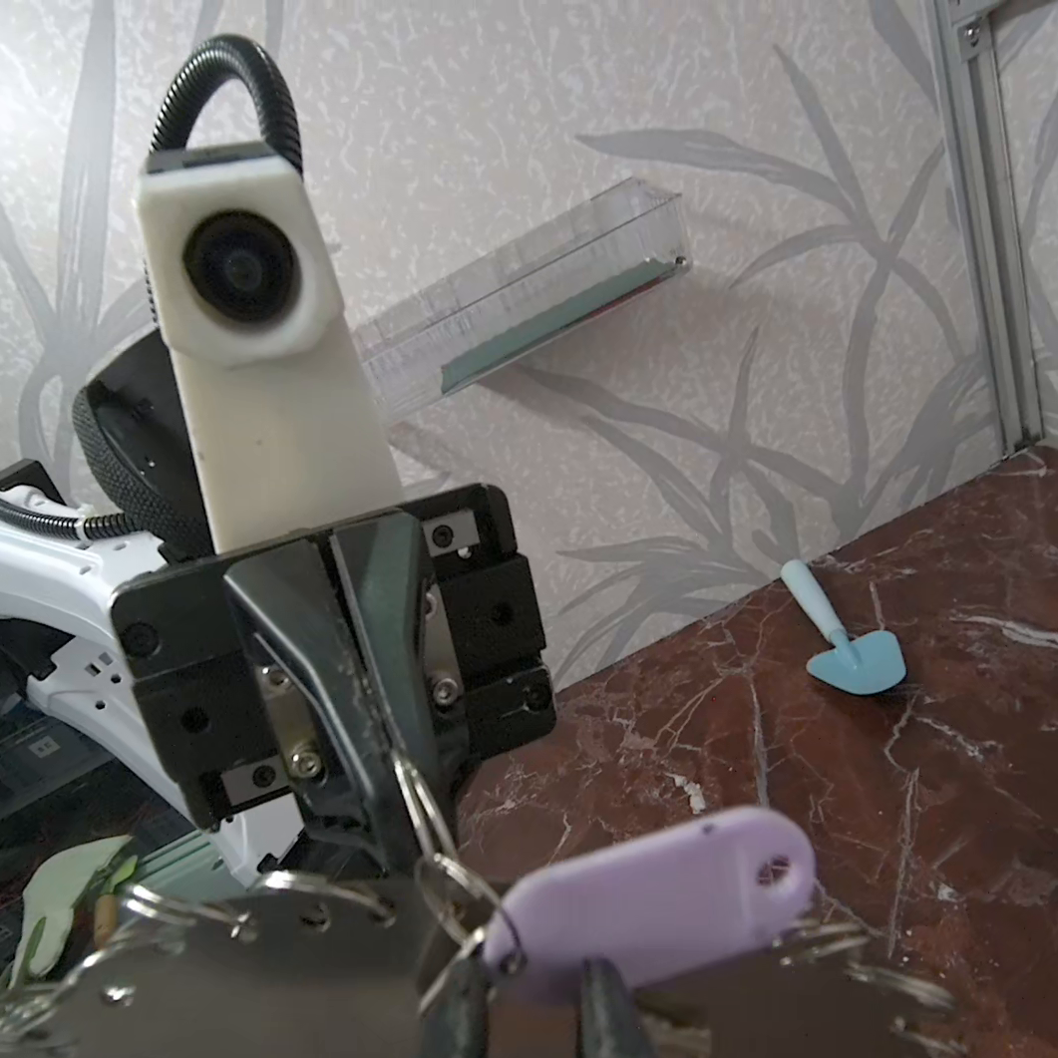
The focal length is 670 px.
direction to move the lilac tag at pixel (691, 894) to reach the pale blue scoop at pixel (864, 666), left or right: right
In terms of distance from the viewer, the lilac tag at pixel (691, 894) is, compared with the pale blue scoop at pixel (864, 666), closer.
